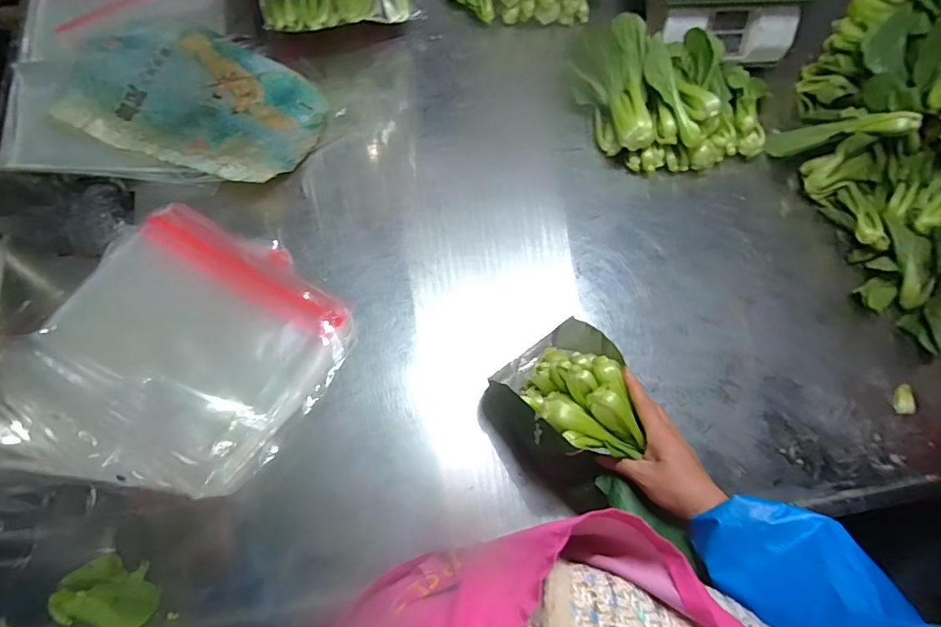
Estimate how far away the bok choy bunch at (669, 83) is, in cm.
74.2
